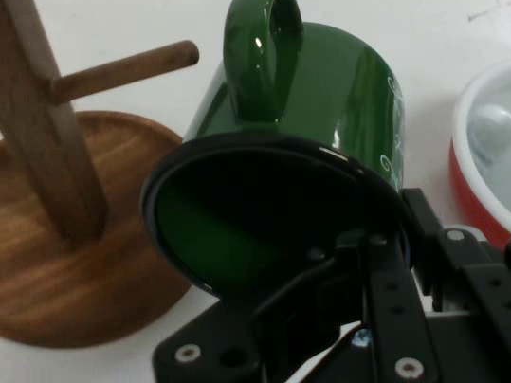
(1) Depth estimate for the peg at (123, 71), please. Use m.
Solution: Maybe 0.232 m.
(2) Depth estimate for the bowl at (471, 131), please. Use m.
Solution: Maybe 0.352 m.
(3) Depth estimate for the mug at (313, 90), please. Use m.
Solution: Maybe 0.174 m.
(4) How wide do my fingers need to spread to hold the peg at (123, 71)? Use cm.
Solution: Approximately 1.0 cm.
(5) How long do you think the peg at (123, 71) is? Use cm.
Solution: I'd say 6.7 cm.
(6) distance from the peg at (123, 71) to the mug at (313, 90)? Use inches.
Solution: About 3.8 in apart.
